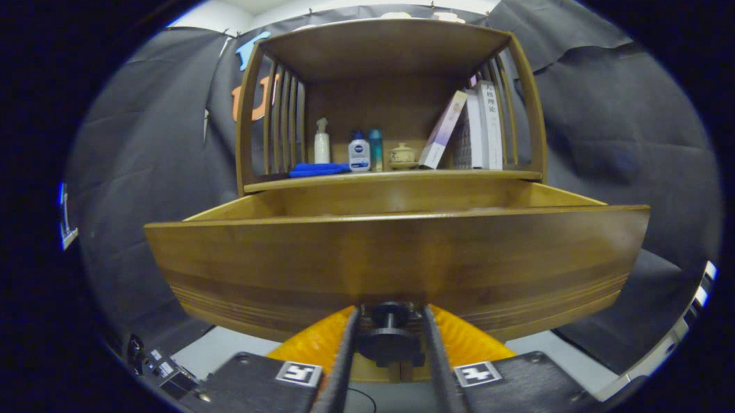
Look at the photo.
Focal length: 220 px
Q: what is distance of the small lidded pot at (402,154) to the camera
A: Approximately 24.0 inches
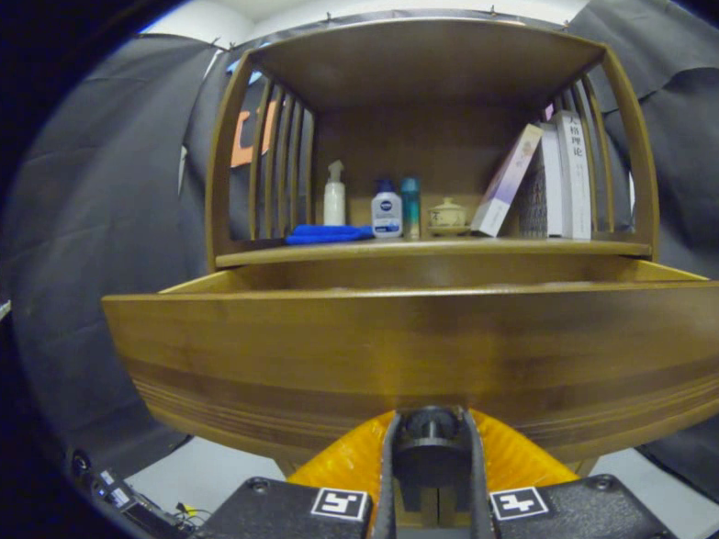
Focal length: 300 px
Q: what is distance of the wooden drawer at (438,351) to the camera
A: Approximately 5.1 inches
